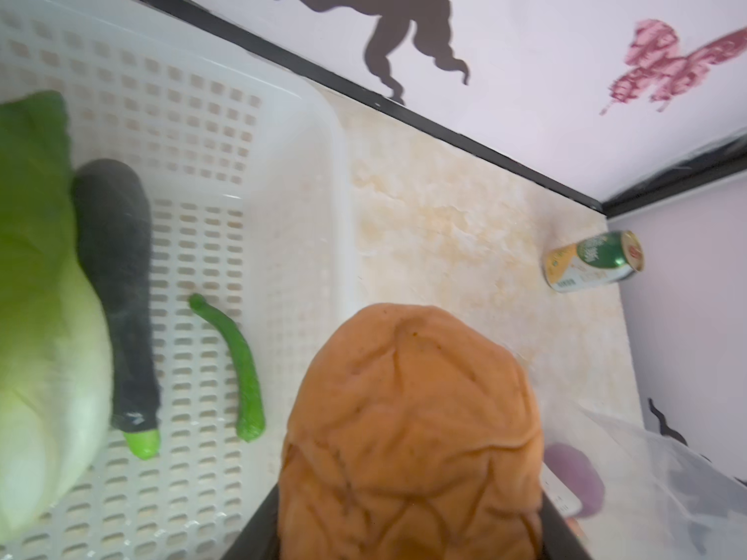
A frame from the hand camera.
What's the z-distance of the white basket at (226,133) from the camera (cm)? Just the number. 22.5
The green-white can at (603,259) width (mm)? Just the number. 62
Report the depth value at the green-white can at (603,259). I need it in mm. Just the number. 439
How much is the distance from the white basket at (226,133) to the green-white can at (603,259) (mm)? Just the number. 448
